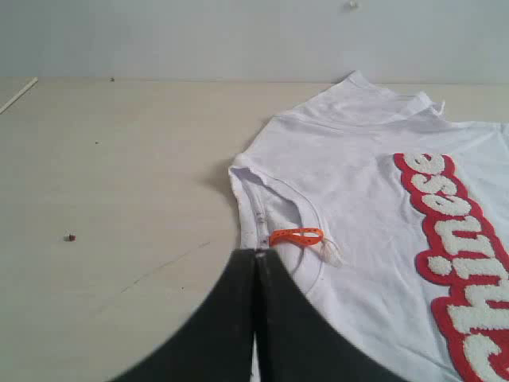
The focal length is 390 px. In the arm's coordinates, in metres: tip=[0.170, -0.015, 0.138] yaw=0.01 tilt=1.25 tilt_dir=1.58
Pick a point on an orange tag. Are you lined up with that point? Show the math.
Orange tag: pixel (296, 237)
Going straight down, the gripper lands: below the image
Offset right in the image ≈ 0.041 m
Offset up in the image ≈ 0.168 m
Image right, in the arm's axes = (cos(yaw), sin(yaw)) = (cos(0.01), sin(0.01)) = (1.000, 0.010)
Image up, in the arm's axes = (-sin(yaw), cos(yaw)) = (-0.010, 1.000)
Move = offset right × image right + offset up × image up = 0.041 × (1.000, 0.010) + 0.168 × (-0.010, 1.000) = (0.039, 0.168) m
Goal = tip + move = (0.170, -0.015) + (0.039, 0.168) = (0.209, 0.153) m
Distance to move = √(0.039² + 0.168²) = 0.172 m
Lined up (within 0.02 m)? 0.172 ≥ 0.02, so no
